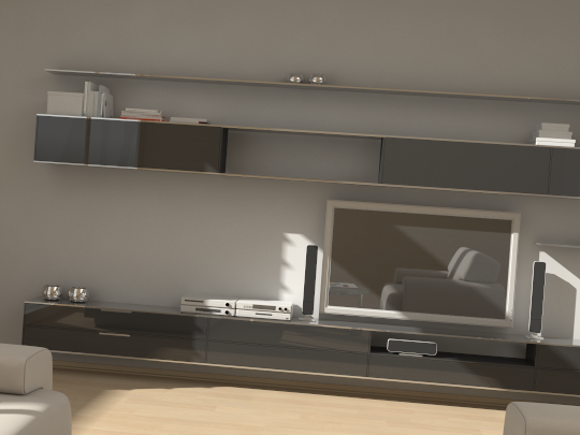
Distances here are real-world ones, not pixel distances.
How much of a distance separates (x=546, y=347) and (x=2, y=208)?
11.9 ft

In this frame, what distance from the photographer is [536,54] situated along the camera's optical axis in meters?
6.14

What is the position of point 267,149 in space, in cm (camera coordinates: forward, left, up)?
(624, 15, 44)

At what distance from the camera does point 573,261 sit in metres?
6.16

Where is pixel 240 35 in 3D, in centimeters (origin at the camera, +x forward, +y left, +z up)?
(623, 33, 119)

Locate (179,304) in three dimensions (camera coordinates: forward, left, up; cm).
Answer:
(629, 73, -58)

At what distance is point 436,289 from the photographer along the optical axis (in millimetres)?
6112

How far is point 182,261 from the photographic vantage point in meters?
6.28

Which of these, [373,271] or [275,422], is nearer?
[275,422]

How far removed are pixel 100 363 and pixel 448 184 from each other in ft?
8.41

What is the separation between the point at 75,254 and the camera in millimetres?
6315

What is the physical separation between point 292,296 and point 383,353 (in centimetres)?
72

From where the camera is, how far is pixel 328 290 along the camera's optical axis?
6149 millimetres

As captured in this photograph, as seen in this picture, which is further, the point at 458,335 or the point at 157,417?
the point at 458,335

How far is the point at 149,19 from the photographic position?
20.5 ft

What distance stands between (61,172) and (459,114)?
8.67 ft

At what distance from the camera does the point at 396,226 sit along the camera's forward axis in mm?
6118

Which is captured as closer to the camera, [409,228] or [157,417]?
[157,417]

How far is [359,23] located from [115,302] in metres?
2.44

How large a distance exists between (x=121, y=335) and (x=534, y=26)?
329cm

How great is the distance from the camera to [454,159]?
5884 millimetres
